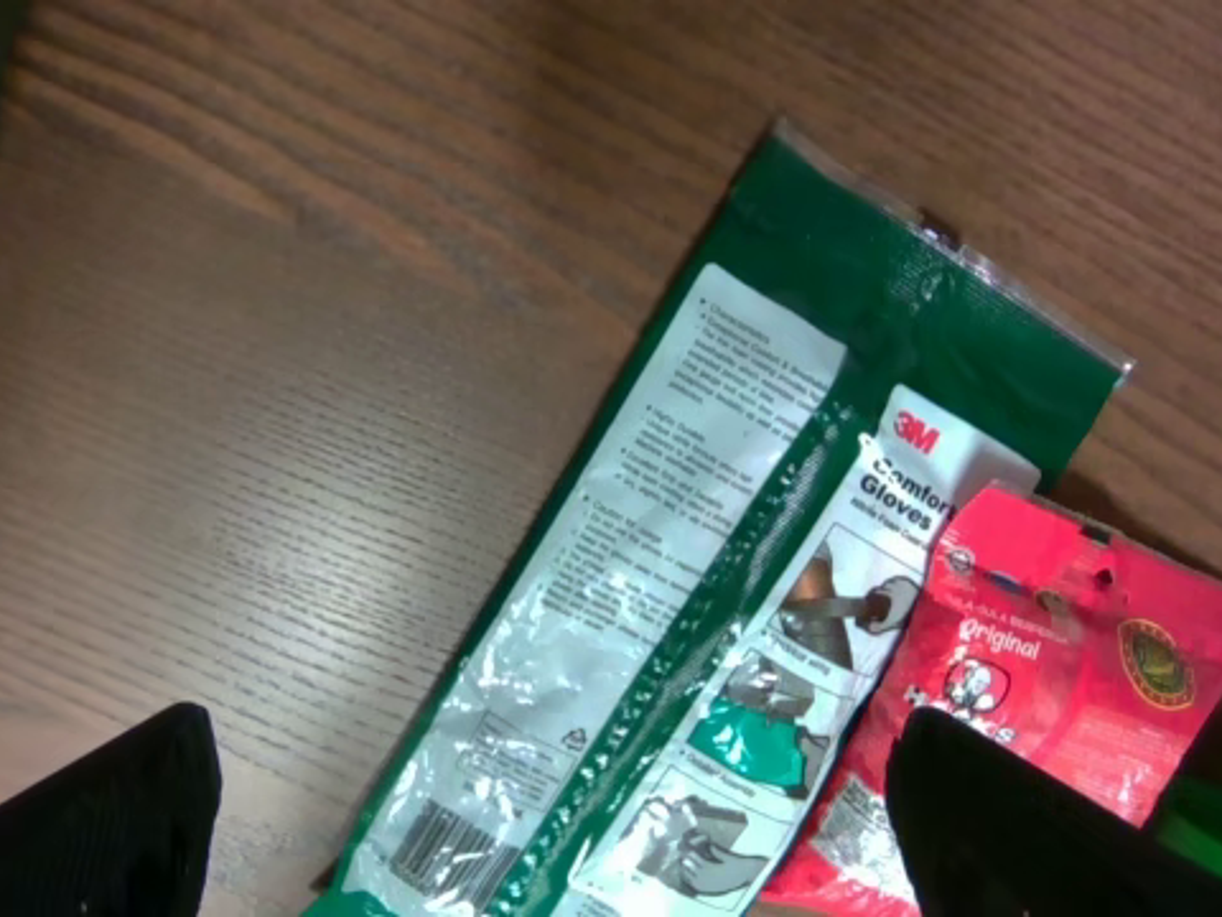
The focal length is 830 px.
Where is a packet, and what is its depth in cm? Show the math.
Position in the image: (851, 380)
Edges: (541, 517), (846, 715)
Apparent size = sqrt((846 - 541)^2 + (715 - 517)^2) = 364 px
True size: about 11.8 cm
Depth = focal length * true size / apparent size = 830 * 11.8 / 364 = 26.9 cm
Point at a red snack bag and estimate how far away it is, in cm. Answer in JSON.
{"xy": [1070, 645], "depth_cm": 24.9}
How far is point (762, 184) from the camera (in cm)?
24.6
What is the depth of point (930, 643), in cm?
25.6
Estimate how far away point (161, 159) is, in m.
0.24
